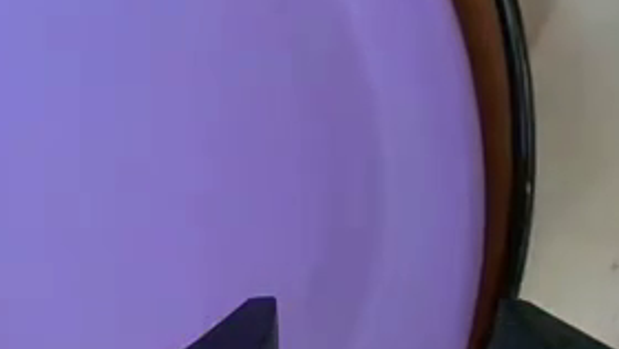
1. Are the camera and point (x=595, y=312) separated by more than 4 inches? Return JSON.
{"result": true}
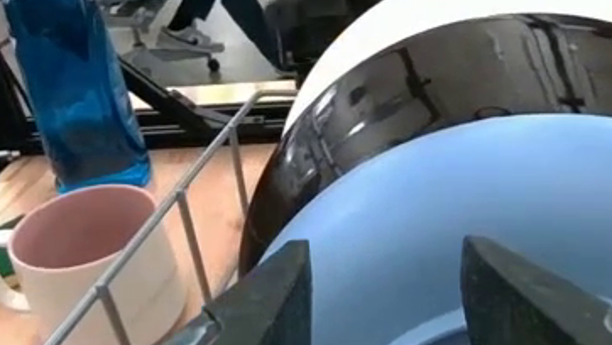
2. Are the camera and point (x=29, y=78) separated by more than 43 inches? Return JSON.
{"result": false}
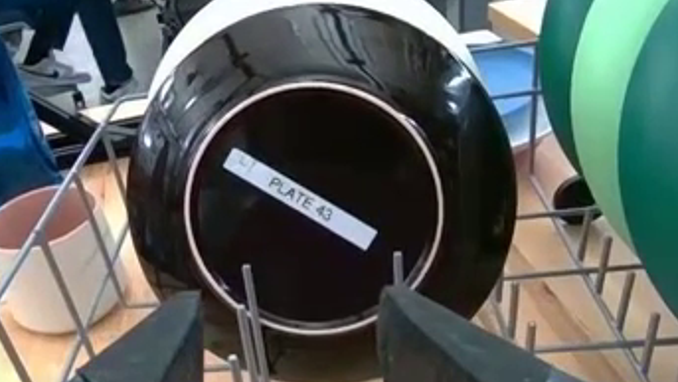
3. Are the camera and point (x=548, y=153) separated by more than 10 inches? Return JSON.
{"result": true}
